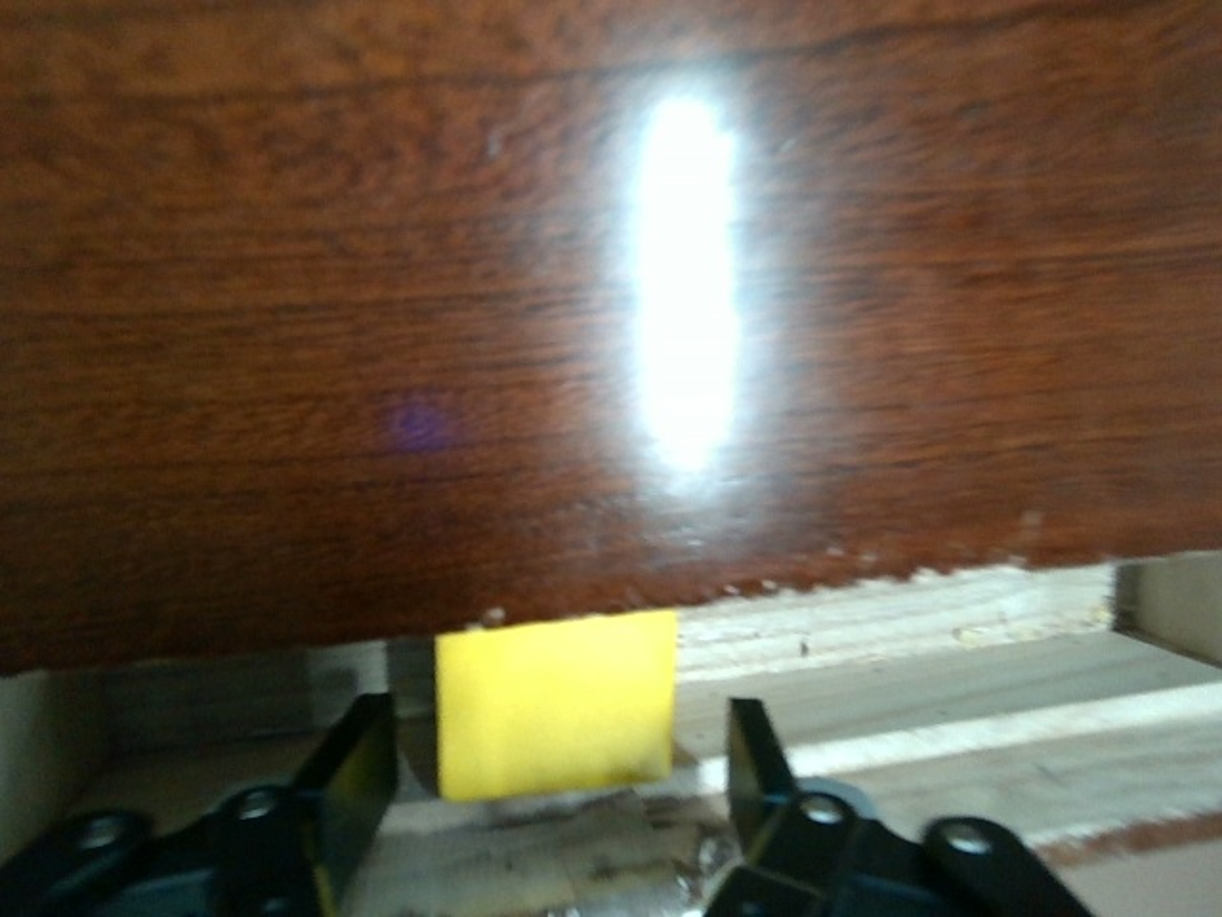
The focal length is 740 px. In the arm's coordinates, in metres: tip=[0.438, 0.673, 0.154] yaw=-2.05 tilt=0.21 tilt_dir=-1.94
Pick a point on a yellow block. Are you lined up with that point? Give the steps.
Yellow block: pixel (548, 707)
Going straight down, the gripper lands at: (567, 730)
Offset right in the picture ~ -0.005 m
Offset up in the picture ~ 0.010 m
Picture right, in the arm's axes = (cos(yaw), sin(yaw)) = (cos(-2.05), sin(-2.05)) = (-0.461, -0.887)
Picture up, in the arm's axes = (-sin(yaw), cos(yaw)) = (0.887, -0.461)
Move = offset right * picture right + offset up * picture up = -0.005 * (-0.461, -0.887) + 0.010 * (0.887, -0.461) = (0.011, 0.000) m
Target = tip + move = (0.438, 0.673) + (0.011, 0.000) = (0.449, 0.673) m
Length of the move = sqrt(0.011**2 + 0.000**2) = 0.011 m
Lined up (within 0.02 m)? 0.011 < 0.02, so yes
